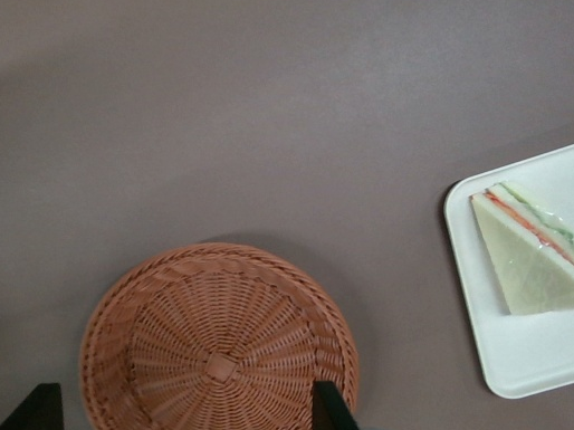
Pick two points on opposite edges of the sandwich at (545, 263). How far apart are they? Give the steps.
Actual size ≈ 13.9 cm
Endpoints: (517, 185), (562, 308)
Size in the image = √((562 − 517)² + (308 − 185)²) = 131 px
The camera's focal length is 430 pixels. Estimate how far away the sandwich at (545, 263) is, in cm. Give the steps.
Distance from the camera = focal length × actual size / size in the image = 430 × 13.9 / 131 = 45.6 cm
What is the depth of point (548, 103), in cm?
45.1
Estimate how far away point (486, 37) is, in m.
0.442
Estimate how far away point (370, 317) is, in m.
0.496
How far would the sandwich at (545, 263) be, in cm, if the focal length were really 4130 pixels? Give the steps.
Distance from the camera = focal length × actual size / size in the image = 4130 × 13.9 / 131 = 438.2 cm
